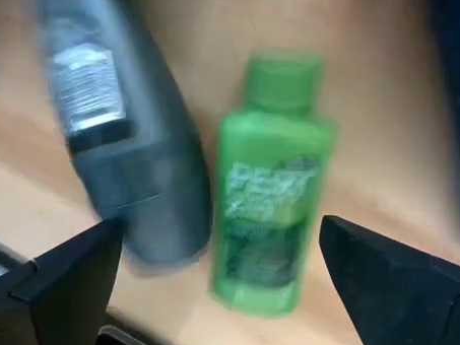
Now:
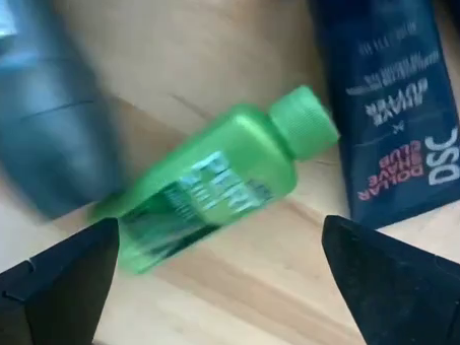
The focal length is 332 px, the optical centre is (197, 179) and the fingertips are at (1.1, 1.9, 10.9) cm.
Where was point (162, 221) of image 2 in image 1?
[250, 252]
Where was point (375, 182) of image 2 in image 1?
out of view
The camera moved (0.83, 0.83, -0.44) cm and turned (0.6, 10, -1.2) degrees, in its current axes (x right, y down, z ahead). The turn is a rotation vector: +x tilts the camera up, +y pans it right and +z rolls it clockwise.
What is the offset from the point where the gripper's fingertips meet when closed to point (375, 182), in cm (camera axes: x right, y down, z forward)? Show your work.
Match in image 1: out of view, so can't triangulate
Estimated depth ≈ 12.1 cm
Right of the camera = (x - centre x) * depth / focal length = (375 - 197) * 12.1 / 332 = 6.5 cm
Down from the camera = (y - centre y) * depth / focal length = (182 - 179) * 12.1 / 332 = 0.1 cm
From the fingertips = (right, down, depth) - fingertips = (6.5, 0.1, 12.1) - (1.1, 1.9, 10.9) = (5.4, -1.8, 1.2) cm
Between the fingers? no
